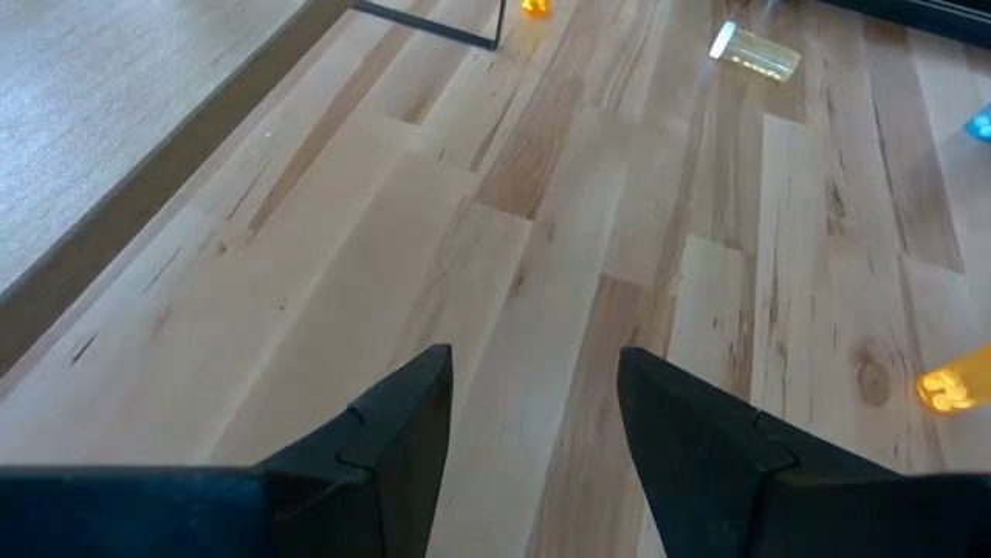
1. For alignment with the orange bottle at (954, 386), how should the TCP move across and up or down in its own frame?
Move the gripper 21.8 cm right and 7.9 cm down.
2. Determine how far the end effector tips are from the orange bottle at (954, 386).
Close to 26.2 cm.
